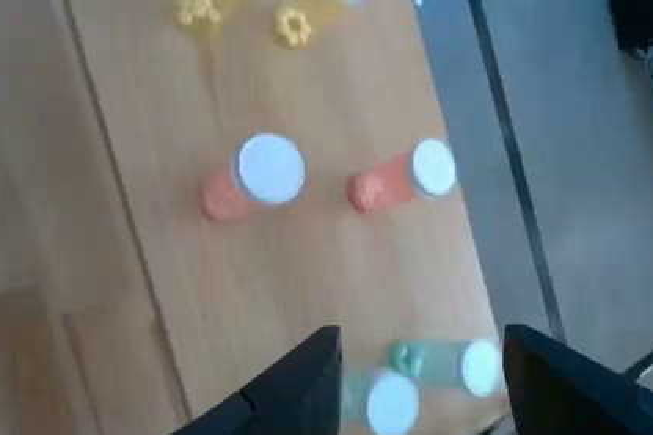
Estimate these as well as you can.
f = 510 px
Seen in the photo, is the cap located at (270, 162) positioned left or right of the pink bottle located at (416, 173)? Return JSON. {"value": "left"}
Is the cap located at (270, 162) less than 1 centimeter in width? Return JSON. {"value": false}
